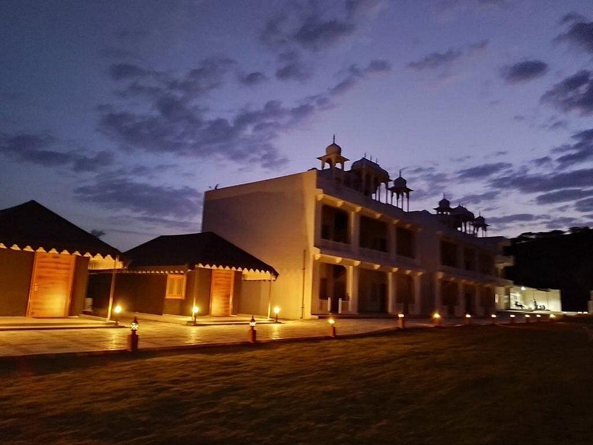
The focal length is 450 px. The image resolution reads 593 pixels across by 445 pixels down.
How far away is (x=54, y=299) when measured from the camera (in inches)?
642

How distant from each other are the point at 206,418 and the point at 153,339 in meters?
7.37

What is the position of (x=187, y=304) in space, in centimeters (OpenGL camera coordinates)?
(-495, -372, -2020)

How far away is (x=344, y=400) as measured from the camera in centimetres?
684

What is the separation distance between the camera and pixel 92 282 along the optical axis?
2795 cm

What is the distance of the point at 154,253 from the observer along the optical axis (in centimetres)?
2123

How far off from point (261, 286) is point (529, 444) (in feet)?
69.5

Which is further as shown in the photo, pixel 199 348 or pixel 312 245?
pixel 312 245

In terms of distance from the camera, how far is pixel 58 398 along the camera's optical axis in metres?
6.43

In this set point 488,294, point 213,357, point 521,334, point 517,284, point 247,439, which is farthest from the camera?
point 517,284

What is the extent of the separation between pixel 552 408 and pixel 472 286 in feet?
138

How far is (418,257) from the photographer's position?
35062 mm

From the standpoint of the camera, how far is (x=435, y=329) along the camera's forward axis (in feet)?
69.4

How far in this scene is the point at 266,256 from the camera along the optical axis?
85.4ft

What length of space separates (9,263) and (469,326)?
22359 millimetres

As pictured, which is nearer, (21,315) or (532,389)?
(532,389)

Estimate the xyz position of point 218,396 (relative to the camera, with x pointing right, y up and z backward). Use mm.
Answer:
(-1194, -2666, -6840)

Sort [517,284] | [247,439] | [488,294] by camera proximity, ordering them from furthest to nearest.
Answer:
[517,284] → [488,294] → [247,439]

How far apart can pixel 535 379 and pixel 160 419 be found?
7237mm

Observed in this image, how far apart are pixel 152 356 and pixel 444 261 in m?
37.6

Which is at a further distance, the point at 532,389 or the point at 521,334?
the point at 521,334

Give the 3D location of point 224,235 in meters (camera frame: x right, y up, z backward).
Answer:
(-4.61, -0.82, -28.55)

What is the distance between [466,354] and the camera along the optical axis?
479 inches
